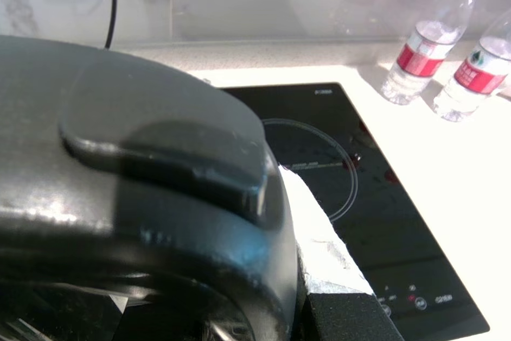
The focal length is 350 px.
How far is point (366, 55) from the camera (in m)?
0.677
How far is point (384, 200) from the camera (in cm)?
49.1
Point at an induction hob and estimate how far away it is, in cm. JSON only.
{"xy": [323, 145], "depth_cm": 54.2}
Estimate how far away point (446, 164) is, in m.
0.558
